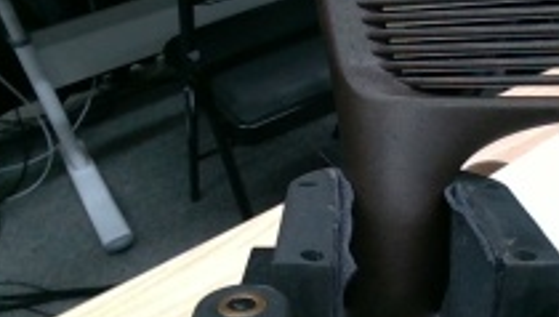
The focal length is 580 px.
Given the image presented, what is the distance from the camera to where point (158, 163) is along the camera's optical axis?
5.601ft

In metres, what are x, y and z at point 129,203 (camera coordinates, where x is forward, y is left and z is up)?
(1.576, 0.387, -0.123)

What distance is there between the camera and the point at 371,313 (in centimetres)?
10.0

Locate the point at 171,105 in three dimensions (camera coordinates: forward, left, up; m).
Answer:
(1.973, 0.341, 0.168)

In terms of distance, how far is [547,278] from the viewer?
0.074 meters

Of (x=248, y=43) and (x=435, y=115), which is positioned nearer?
(x=435, y=115)

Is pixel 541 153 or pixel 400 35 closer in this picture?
pixel 400 35

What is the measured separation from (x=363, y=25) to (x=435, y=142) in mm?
26

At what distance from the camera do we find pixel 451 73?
0.332ft

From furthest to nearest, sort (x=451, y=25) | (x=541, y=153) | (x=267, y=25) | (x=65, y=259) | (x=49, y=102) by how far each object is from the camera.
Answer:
1. (x=49, y=102)
2. (x=65, y=259)
3. (x=267, y=25)
4. (x=541, y=153)
5. (x=451, y=25)

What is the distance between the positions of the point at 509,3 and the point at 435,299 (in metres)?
0.053

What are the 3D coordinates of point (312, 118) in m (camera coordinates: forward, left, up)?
(1.043, -0.063, 0.069)

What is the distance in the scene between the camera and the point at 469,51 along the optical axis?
0.328 ft

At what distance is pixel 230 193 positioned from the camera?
1539 millimetres

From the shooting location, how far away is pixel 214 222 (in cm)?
145.9

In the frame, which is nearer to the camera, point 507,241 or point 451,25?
point 507,241

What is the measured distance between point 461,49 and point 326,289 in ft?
0.165

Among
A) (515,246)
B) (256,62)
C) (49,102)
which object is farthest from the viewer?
(49,102)

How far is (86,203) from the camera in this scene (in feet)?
5.049

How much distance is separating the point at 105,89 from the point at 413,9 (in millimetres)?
2017

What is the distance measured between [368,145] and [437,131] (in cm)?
1.2

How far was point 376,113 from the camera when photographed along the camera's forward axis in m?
0.098
